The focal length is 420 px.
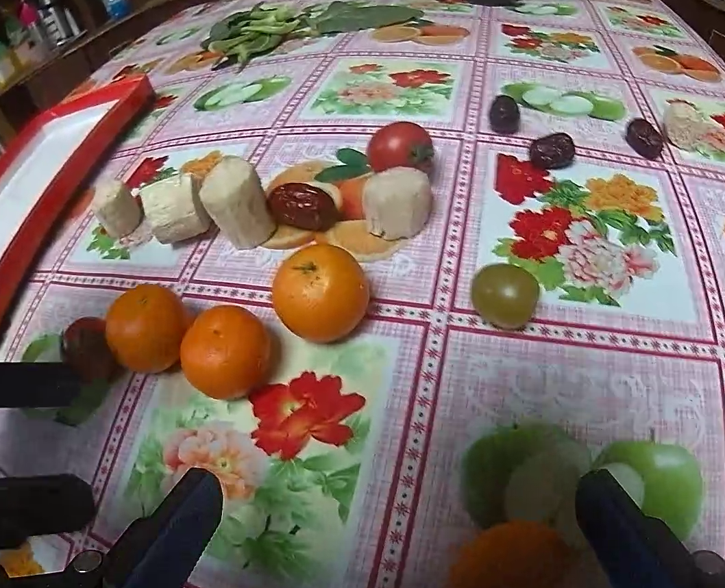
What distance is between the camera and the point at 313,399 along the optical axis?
0.146m

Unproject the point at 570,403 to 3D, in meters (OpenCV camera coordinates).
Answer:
(0.071, 0.036, 0.128)

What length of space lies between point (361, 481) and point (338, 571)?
0.102 ft

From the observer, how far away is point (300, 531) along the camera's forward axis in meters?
0.118

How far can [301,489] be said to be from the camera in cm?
12.7

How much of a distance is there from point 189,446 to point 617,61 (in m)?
0.404

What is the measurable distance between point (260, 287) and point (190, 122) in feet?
0.631

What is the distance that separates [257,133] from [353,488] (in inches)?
8.81

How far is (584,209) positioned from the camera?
0.180 m

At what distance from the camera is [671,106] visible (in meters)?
0.191

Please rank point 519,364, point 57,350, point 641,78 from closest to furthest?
1. point 519,364
2. point 57,350
3. point 641,78

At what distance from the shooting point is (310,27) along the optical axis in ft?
1.252

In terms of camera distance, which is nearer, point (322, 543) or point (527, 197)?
point (322, 543)

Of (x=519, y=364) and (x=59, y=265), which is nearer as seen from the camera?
(x=519, y=364)

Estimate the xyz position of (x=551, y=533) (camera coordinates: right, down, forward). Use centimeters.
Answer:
(4.9, 6.2, 8.9)

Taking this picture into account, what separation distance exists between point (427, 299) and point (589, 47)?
317mm

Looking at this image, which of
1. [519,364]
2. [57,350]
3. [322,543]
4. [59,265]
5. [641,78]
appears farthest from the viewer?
[641,78]

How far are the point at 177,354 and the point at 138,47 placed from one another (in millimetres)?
612

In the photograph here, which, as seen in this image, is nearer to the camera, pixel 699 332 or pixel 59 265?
pixel 699 332

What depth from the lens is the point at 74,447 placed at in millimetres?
148

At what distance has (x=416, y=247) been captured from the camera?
7.07 inches

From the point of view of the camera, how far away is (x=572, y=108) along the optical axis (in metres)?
0.234

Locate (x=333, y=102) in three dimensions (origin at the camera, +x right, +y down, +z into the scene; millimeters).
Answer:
(-21, -130, 264)
